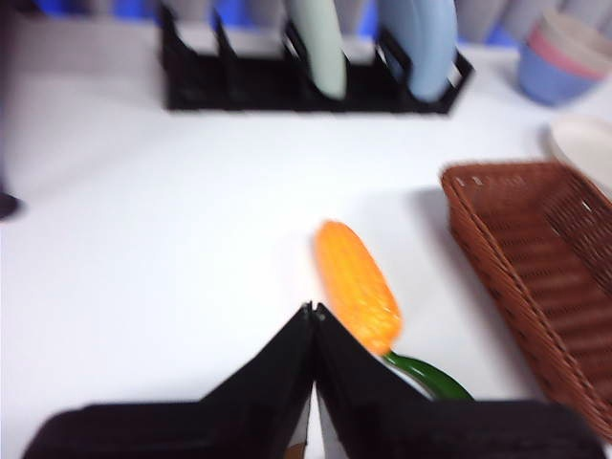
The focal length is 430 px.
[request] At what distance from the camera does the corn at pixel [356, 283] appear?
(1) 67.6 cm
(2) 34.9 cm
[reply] (2)
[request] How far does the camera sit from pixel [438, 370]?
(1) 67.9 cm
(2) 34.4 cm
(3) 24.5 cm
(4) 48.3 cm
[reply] (2)
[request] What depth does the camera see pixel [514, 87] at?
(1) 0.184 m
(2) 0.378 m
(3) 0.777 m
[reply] (3)
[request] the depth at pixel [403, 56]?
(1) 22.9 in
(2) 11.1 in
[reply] (1)
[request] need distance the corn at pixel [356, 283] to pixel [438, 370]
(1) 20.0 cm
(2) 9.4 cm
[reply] (2)
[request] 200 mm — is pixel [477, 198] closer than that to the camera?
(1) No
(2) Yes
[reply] (1)
